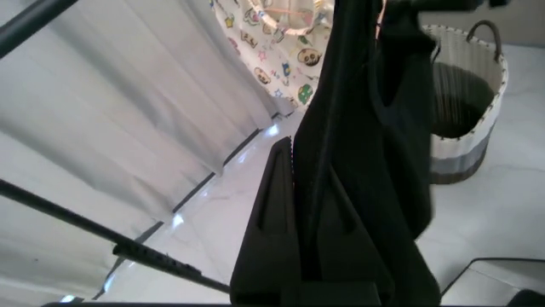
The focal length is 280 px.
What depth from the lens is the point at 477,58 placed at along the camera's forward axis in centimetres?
88.3

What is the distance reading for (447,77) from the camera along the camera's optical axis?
3.505ft

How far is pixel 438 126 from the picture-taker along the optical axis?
118.1 cm

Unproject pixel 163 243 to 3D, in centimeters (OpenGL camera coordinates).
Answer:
(-61.1, -49.2, -154.9)

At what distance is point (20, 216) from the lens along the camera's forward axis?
1163 mm

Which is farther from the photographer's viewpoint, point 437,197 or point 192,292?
point 192,292

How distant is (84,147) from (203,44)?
0.702 m

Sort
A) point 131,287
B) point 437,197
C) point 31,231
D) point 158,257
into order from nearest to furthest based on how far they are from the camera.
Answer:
point 158,257 → point 437,197 → point 31,231 → point 131,287

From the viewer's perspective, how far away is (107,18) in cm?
101.7

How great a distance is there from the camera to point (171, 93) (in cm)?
132.4

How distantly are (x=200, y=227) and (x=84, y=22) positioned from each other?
105.6cm

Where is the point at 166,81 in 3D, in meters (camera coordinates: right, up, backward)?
(-0.488, 0.344, -1.279)

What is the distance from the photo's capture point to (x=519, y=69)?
4.028 feet

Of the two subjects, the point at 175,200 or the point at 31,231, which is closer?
the point at 31,231

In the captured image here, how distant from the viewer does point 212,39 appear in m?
1.314

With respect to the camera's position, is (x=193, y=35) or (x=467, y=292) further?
(x=193, y=35)

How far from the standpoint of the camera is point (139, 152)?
137.2 cm

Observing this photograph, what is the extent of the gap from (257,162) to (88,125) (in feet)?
2.763

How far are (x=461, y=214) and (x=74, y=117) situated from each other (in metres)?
1.552

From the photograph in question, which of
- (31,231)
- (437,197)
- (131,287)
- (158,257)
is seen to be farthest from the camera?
(131,287)

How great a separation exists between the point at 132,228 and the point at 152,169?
1.312 ft

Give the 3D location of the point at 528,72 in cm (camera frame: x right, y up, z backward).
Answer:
(111.9, 36.3, -120.2)

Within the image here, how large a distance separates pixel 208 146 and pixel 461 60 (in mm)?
1242
